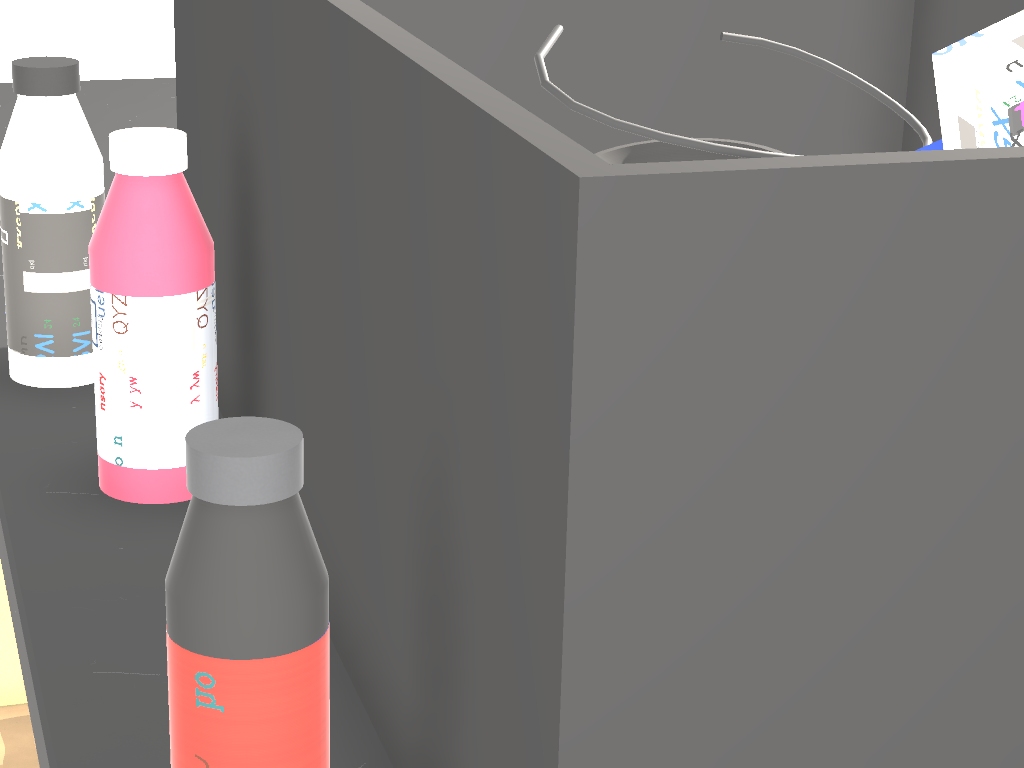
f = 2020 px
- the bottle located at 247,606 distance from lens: 0.51 metres.
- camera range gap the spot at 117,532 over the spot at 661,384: 0.35 metres.
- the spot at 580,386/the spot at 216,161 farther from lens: The spot at 216,161.
